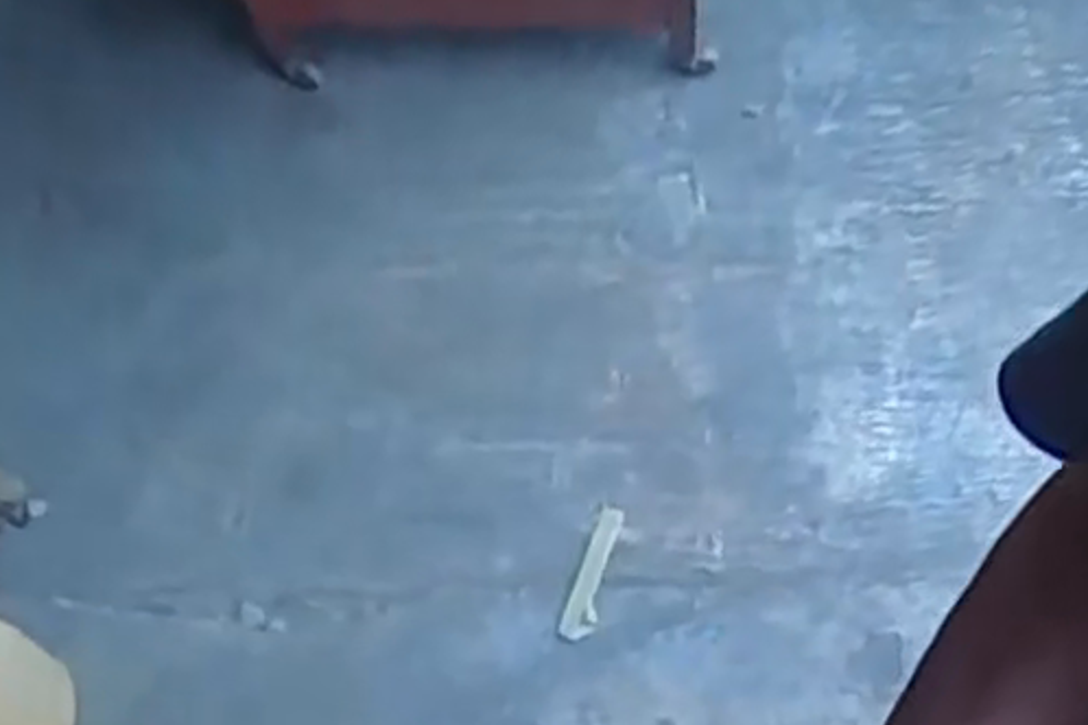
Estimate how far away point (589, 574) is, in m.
1.504
